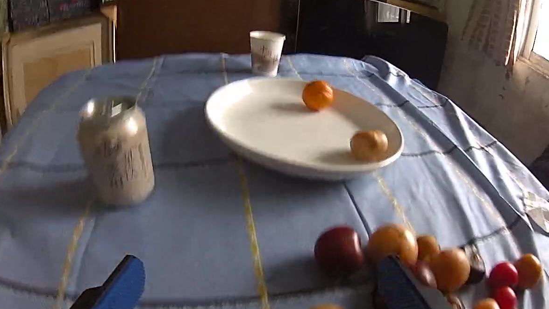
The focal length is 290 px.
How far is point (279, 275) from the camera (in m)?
0.213
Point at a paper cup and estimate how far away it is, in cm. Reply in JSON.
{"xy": [266, 44], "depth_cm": 52.5}
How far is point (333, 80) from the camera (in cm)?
60.0
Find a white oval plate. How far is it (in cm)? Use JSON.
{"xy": [260, 118], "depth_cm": 40.1}
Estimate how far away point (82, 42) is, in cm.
103.0
